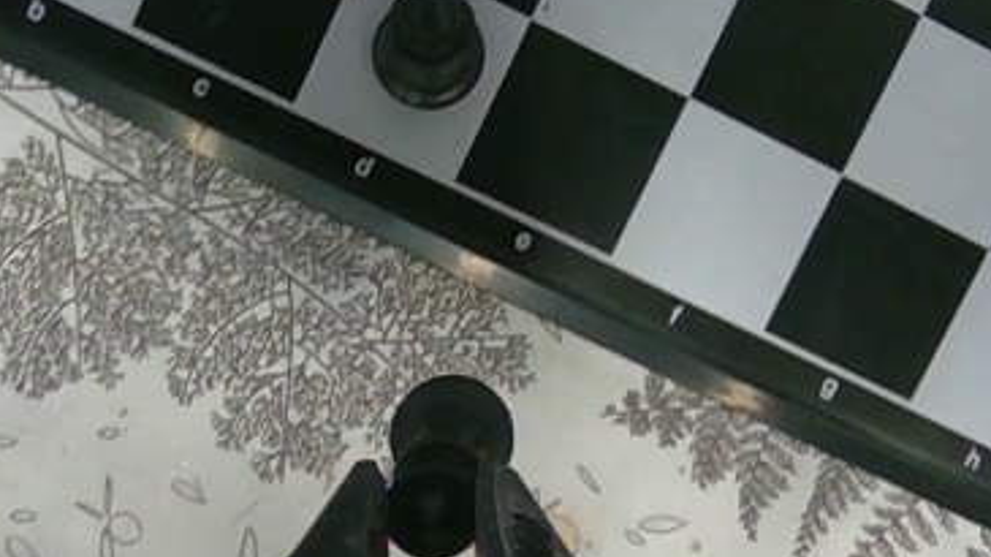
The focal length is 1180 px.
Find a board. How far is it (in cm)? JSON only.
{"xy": [924, 20], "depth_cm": 21.1}
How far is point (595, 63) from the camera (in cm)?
21.0
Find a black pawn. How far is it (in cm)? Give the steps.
Pixel: (427, 33)
Opposite edges: (373, 46), (481, 46)
Size in pixels = 481 - 373 = 108 px
Real size ≈ 1.9 cm
Depth = focal length · real size / size in pixels = 1180 · 1.9 / 108 = 20.8 cm
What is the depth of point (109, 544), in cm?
23.6
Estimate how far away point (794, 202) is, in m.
0.21
